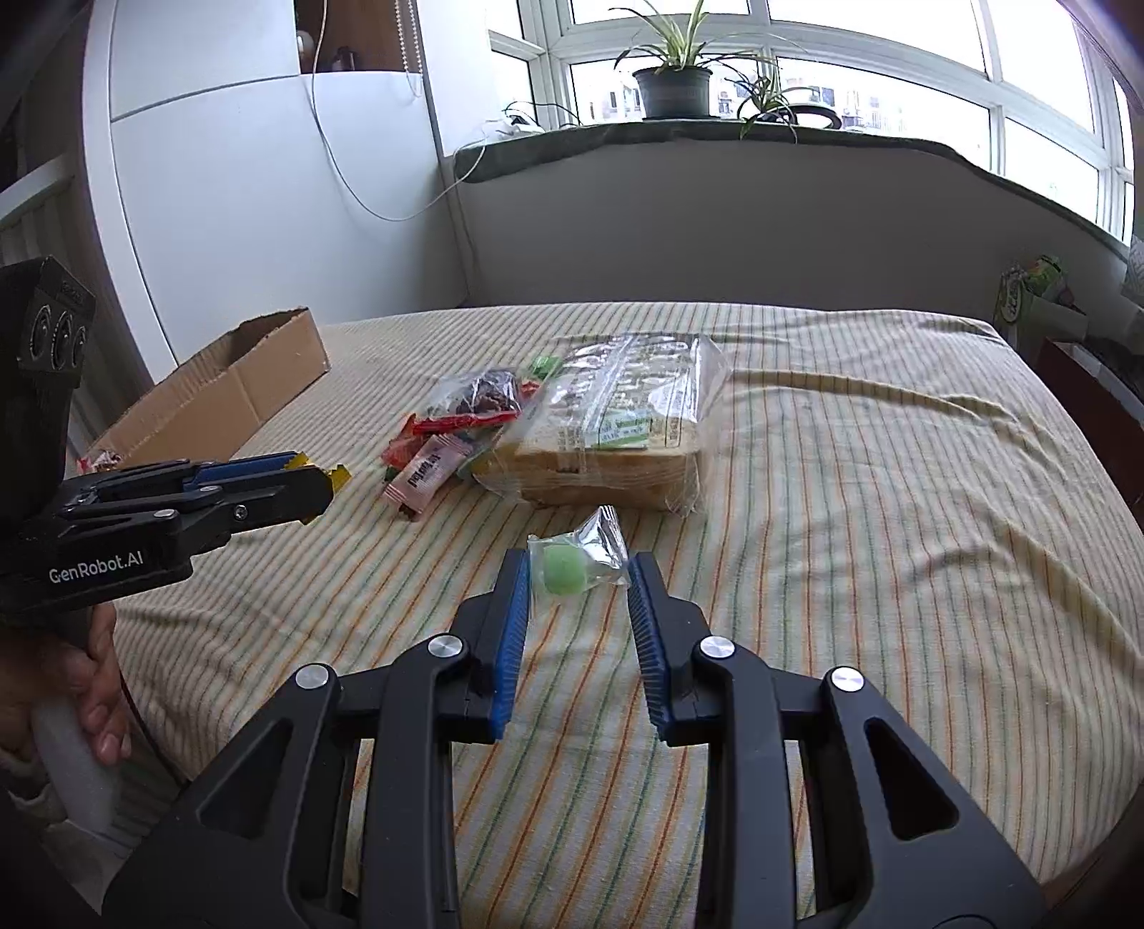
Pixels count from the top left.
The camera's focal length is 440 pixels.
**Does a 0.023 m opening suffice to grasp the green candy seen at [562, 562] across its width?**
yes

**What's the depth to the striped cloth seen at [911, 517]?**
15.1 cm or so.

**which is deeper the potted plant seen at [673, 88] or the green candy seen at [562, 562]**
The potted plant lies farther out.

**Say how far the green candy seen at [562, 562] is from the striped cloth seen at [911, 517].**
The distance is about 15.7 cm.

